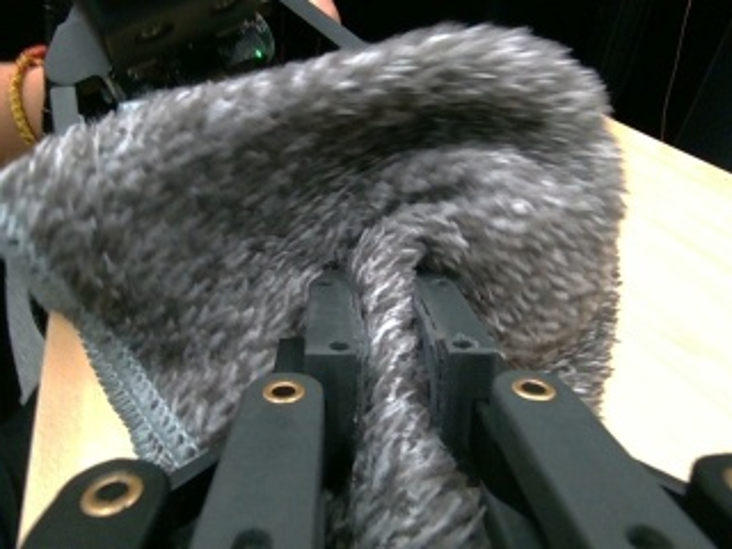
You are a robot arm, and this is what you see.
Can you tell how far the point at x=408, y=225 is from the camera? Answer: About 0.095 m from the camera.
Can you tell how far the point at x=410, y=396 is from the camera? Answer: About 0.081 m from the camera.
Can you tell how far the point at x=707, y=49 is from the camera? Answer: About 1.146 m from the camera.
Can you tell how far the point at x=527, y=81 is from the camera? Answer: About 0.090 m from the camera.
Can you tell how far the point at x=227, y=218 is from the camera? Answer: About 0.087 m from the camera.
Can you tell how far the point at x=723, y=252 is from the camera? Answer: About 0.385 m from the camera.
